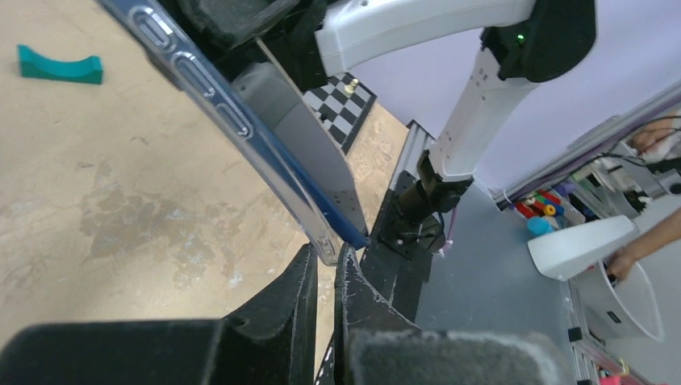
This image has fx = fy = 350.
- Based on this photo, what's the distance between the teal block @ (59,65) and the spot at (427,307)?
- 58.8 cm.
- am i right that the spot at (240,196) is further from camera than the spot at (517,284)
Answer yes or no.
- No.
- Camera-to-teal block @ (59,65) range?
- 41.2 cm.
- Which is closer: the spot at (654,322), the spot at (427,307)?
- The spot at (427,307).
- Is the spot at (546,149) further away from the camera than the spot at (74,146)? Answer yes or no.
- Yes.
